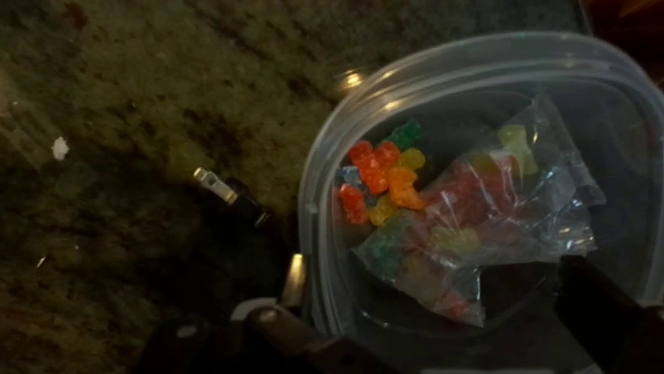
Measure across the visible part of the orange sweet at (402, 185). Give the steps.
Real size ≈ 2.3 cm
Edges: (397, 166), (409, 209)
Apparent size = √((409 − 397)² + (209 − 166)²) = 45 px
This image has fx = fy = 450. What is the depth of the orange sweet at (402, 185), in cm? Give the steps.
Depth = focal length × real size / apparent size = 450 × 2.3 / 45 = 23.0 cm
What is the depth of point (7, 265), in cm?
24.0
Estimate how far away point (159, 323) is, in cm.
26.7
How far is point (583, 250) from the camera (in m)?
0.227
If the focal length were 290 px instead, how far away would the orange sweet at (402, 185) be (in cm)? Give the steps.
Depth = focal length × real size / apparent size = 290 × 2.3 / 45 = 14.8 cm
